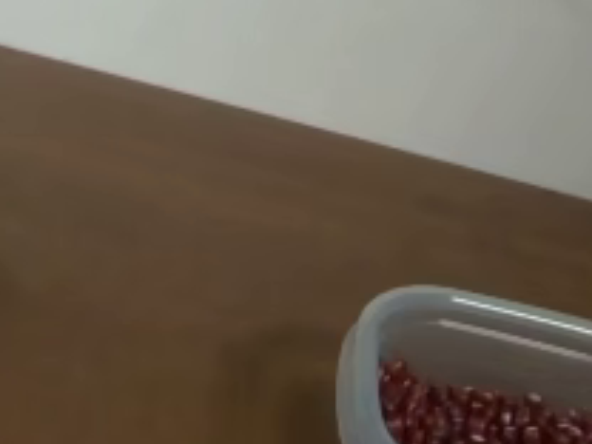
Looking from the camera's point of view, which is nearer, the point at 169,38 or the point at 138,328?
the point at 138,328

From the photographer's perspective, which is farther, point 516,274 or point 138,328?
point 516,274

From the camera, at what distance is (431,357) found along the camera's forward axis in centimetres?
34.3

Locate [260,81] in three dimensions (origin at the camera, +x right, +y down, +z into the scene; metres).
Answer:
(-0.025, -0.095, 0.622)

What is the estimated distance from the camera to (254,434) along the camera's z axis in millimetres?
364

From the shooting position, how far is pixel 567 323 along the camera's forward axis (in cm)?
35.0

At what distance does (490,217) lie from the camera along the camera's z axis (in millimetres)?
586

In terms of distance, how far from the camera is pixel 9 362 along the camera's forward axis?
360 mm

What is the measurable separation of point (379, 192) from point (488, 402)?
0.818ft

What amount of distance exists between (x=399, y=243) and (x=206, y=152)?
130 millimetres

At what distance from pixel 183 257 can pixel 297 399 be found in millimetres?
105

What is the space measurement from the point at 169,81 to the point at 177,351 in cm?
27.9

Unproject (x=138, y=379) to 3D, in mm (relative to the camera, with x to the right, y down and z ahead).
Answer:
(-64, 64, 373)

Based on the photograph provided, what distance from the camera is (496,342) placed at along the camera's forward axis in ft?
1.133

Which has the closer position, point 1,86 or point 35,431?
point 35,431

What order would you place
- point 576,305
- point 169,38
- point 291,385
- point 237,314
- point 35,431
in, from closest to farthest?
point 35,431
point 291,385
point 237,314
point 576,305
point 169,38

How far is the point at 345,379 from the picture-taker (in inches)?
11.69

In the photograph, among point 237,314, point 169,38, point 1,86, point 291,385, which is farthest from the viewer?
point 169,38

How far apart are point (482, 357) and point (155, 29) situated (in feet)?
1.167

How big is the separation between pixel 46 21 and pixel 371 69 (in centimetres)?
22.1

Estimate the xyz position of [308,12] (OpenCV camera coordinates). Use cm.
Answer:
(0.7, -13.6, 59.8)

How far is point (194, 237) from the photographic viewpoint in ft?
1.564

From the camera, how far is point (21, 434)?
1.082 feet
